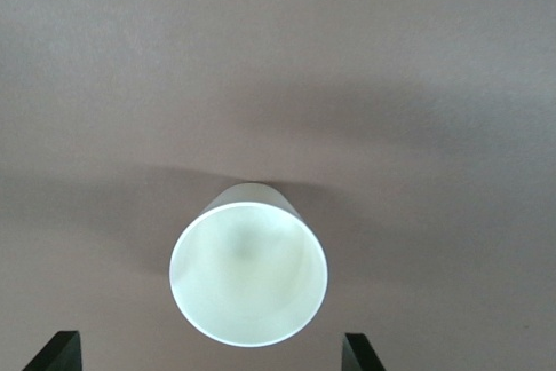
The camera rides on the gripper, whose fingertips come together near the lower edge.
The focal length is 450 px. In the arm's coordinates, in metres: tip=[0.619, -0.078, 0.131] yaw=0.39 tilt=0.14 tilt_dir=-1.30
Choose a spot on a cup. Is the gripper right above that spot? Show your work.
Cup: pixel (247, 263)
Going straight down, the gripper lands at: (227, 236)
Error right in the picture ≈ 0.014 m
Error up in the picture ≈ -0.020 m
Picture right, in the arm's axes = (cos(yaw), sin(yaw)) = (cos(0.39), sin(0.39)) = (0.925, 0.380)
Picture up, in the arm's axes = (-sin(yaw), cos(yaw)) = (-0.380, 0.925)
Move = error right * picture right + error up * picture up = 0.014 * (0.925, 0.380) + (-0.020) * (-0.380, 0.925) = (0.021, -0.013) m
Target = tip + move = (0.619, -0.078) + (0.021, -0.013) = (0.640, -0.091) m
Distance to move = sqrt(0.021^2 + (-0.013)^2) = 0.025 m
Lined up (within 0.02 m)? 0.025 >= 0.02, so no
